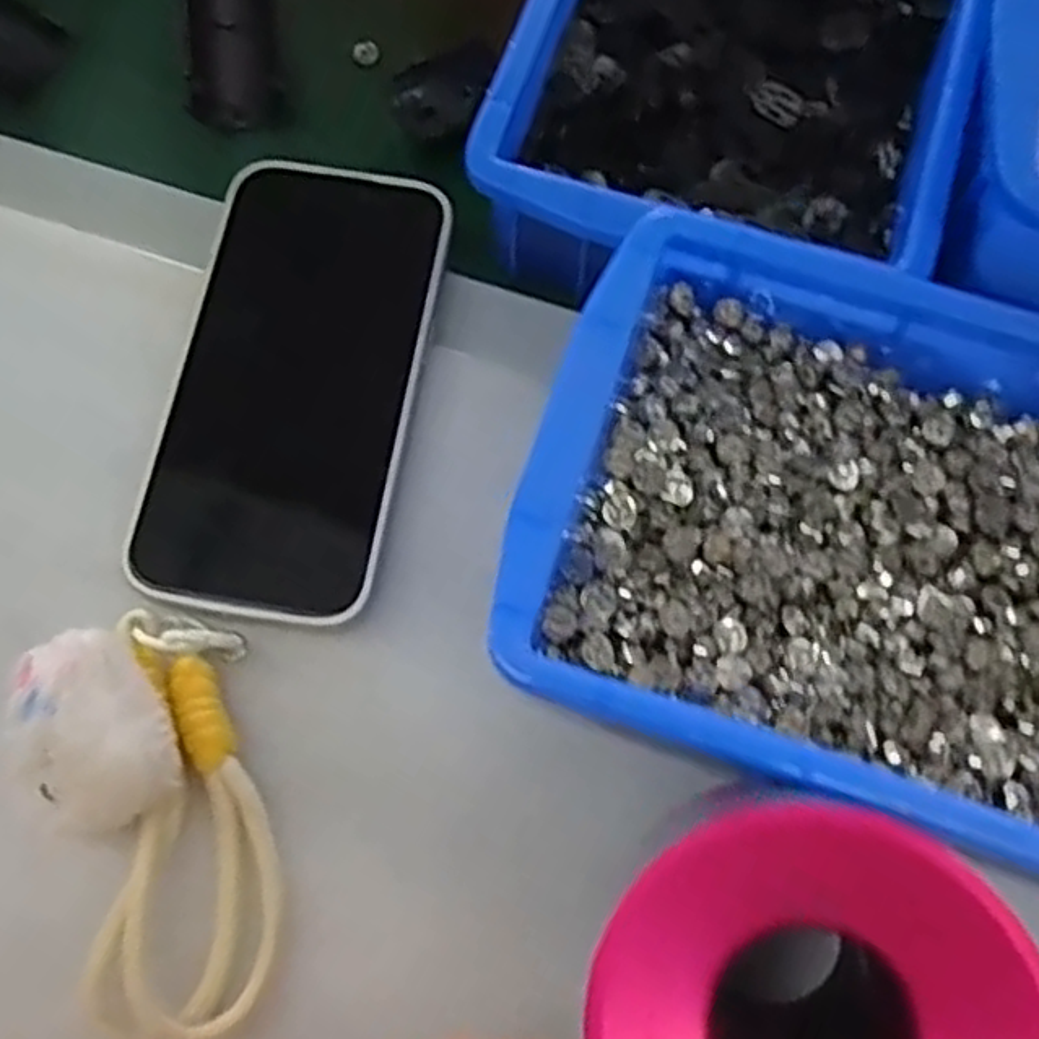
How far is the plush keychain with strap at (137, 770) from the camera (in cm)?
25.8
